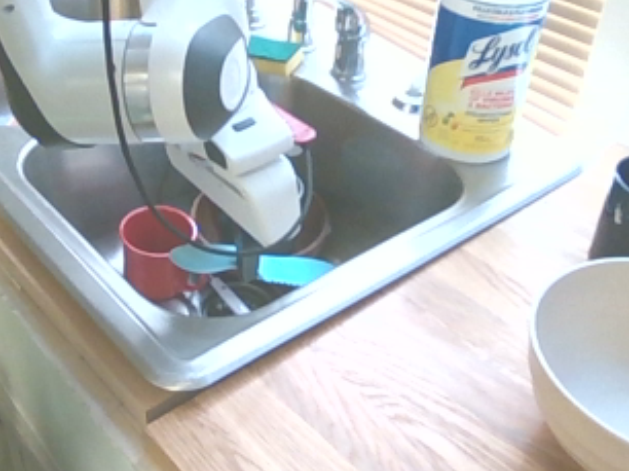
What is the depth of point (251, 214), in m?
0.72
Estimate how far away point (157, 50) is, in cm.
57.8
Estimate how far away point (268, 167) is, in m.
0.69
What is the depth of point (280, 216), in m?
0.70
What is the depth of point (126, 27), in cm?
60.1
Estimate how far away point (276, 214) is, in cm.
69.6
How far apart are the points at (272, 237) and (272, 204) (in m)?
0.03
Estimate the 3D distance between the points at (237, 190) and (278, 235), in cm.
5.7
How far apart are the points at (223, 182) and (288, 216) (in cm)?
7.6
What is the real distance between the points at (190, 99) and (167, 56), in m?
0.03
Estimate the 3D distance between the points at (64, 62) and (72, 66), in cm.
0.8
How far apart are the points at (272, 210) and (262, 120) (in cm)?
7.8
